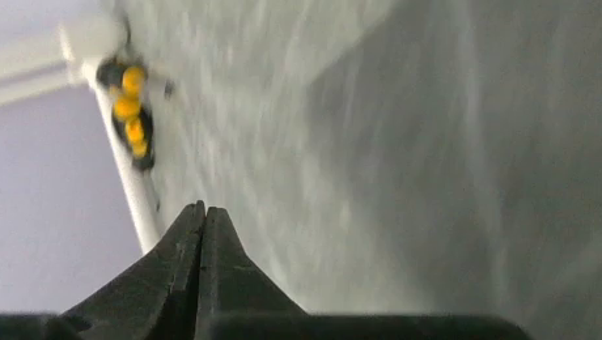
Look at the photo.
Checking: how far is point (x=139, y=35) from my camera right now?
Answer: 38.1 centimetres
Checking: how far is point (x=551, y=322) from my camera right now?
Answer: 8.8 centimetres
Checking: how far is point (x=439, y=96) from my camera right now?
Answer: 9.6 centimetres
